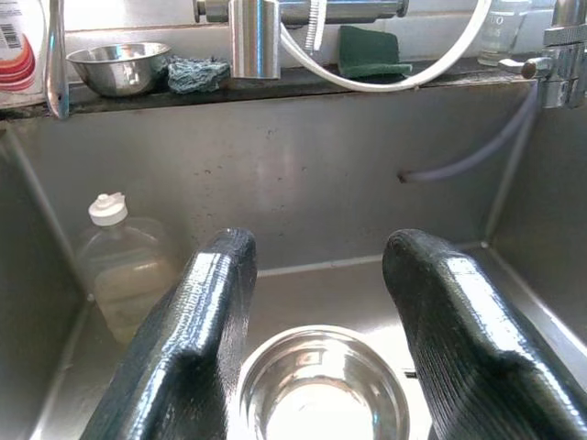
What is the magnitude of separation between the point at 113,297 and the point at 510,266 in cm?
45.2

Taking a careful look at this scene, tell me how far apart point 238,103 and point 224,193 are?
0.318 ft

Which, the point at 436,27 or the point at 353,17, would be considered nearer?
the point at 353,17

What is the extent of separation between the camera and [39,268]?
1.102 feet

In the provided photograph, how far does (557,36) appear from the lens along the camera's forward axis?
0.239 m

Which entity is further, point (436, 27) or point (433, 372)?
point (436, 27)

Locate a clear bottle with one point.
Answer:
[124, 267]

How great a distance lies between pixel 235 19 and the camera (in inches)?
6.32

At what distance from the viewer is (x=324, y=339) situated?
340mm

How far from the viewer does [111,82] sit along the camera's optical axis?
0.308 meters

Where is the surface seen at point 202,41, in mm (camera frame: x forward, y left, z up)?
(344, 86, 167)

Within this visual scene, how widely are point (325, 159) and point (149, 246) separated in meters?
0.195

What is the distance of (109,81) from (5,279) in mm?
183

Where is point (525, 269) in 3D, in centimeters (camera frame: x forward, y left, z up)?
(42.4, -27.3, -6.0)

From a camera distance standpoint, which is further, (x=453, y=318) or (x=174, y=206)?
(x=174, y=206)

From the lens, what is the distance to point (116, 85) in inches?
12.20

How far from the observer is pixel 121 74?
0.306m

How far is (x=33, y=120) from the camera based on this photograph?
0.306 meters
